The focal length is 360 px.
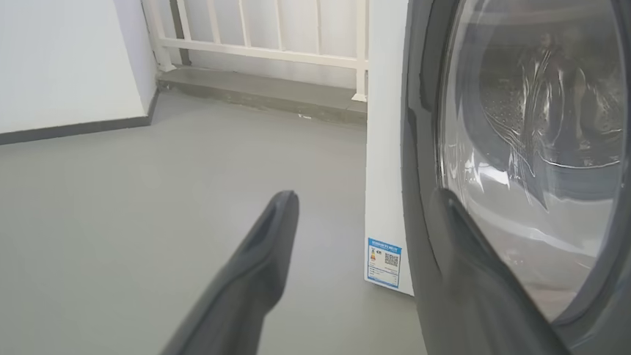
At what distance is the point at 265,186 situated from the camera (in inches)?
44.42

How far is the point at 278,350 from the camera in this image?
26.15 inches

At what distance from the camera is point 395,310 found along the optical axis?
0.719 metres

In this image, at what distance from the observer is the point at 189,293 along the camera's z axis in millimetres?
787

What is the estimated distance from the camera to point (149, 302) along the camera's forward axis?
771 mm

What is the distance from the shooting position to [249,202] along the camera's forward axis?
105.8 centimetres

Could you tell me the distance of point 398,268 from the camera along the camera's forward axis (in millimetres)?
743

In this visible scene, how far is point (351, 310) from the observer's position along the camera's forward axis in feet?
2.386

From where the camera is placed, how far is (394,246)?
2.398 feet
